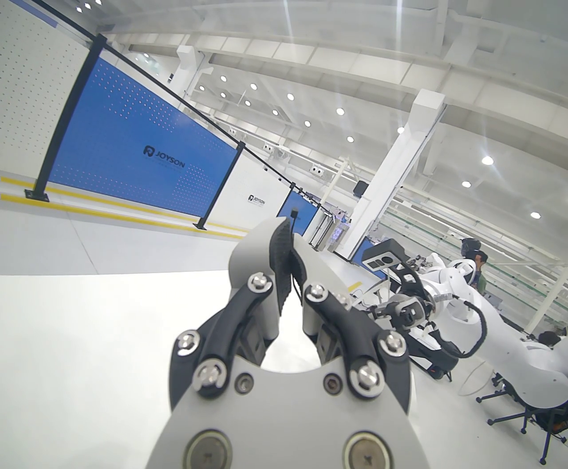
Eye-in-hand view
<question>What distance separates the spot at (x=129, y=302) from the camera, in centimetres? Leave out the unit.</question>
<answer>33.8</answer>
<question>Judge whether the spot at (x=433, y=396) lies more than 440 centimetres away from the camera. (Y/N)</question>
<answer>N</answer>
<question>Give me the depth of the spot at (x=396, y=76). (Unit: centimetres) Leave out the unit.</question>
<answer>389.4</answer>
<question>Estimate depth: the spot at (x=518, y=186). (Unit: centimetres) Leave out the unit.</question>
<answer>407.3</answer>
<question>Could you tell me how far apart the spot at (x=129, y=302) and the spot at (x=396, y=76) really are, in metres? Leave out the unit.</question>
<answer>5.271</answer>
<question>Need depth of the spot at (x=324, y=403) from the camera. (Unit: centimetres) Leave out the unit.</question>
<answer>5.3</answer>
